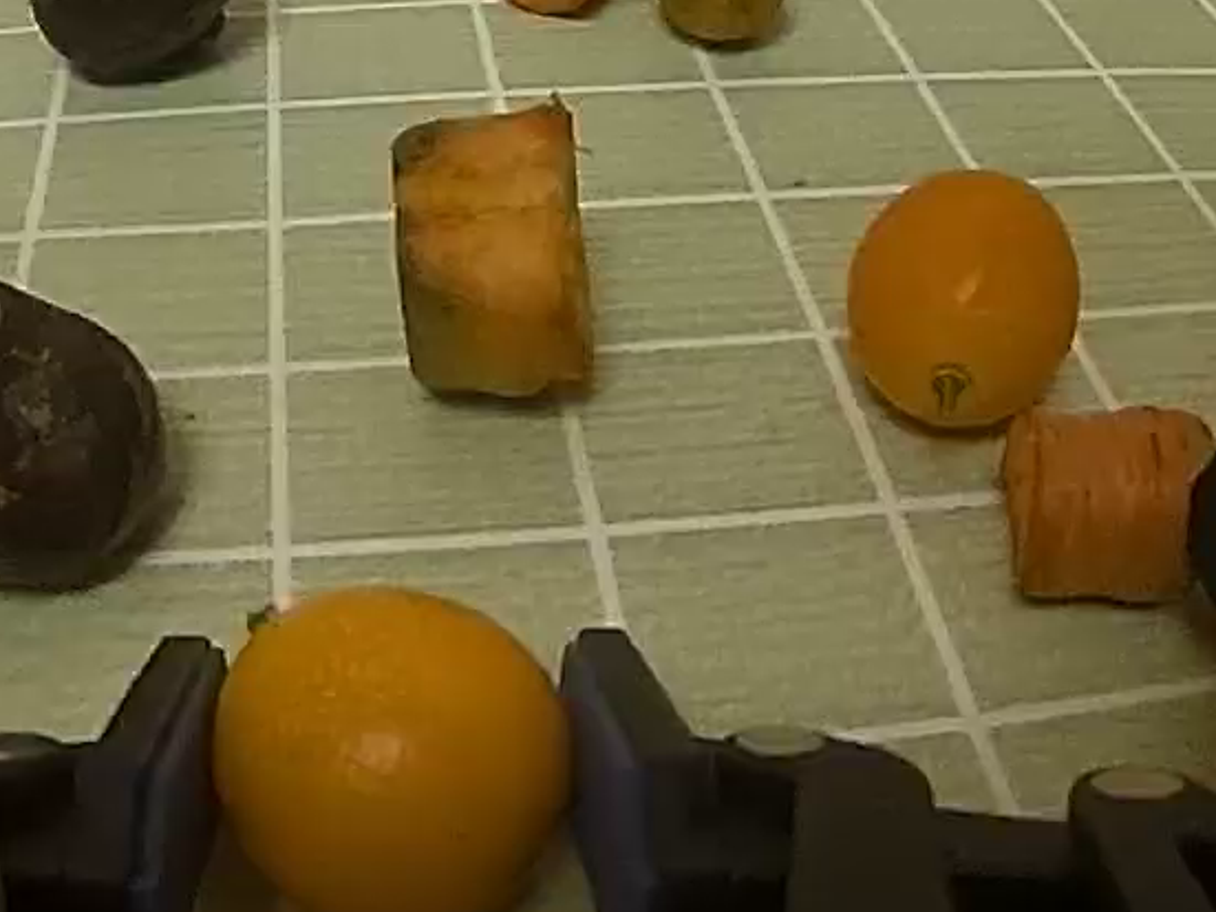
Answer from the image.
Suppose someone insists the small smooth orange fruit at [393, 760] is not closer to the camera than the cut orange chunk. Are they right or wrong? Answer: wrong
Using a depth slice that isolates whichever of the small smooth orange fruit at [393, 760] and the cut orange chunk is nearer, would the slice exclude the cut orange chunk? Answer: yes
